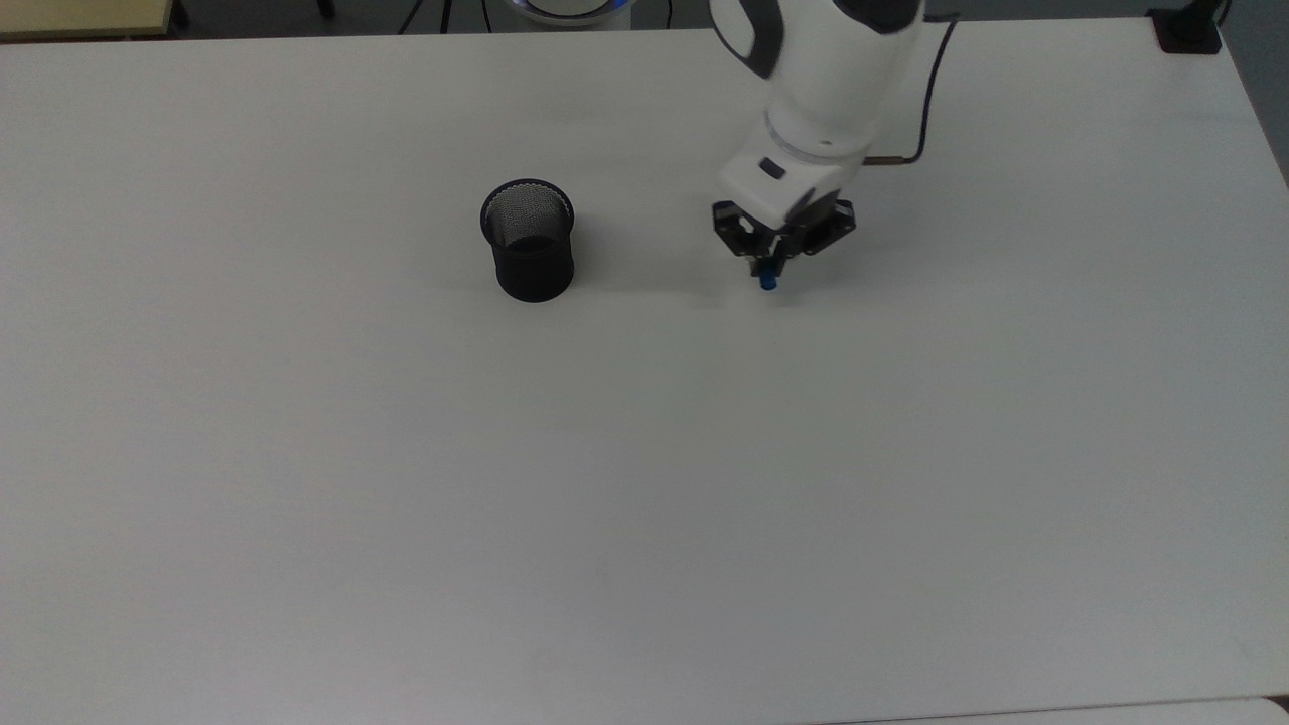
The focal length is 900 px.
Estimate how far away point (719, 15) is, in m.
0.668
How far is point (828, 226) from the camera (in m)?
0.827
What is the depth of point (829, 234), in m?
0.827
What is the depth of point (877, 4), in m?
0.567
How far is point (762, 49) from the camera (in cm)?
64.1
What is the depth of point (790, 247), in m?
0.834
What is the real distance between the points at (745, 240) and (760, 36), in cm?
24.1
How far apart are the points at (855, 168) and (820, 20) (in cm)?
15.2
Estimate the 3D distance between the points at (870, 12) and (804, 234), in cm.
27.0
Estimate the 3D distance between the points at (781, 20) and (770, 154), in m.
0.102
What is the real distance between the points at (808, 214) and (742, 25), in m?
0.175
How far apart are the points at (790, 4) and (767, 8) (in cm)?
2.1
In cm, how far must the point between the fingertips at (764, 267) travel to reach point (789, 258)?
3.3
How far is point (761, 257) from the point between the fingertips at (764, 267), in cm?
3.9
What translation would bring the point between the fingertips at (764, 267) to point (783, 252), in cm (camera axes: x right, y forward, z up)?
1.2, -4.3, 1.0
